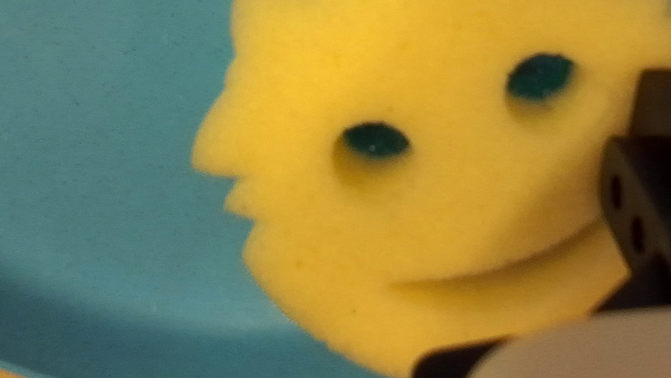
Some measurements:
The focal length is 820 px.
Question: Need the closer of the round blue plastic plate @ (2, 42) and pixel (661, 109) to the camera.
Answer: pixel (661, 109)

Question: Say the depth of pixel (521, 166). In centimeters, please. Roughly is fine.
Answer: 16

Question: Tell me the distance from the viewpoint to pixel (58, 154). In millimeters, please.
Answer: 196

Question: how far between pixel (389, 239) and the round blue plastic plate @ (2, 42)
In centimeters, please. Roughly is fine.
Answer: 10

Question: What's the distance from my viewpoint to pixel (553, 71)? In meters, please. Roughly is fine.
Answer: 0.17

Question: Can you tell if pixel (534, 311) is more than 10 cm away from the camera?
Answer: Yes.

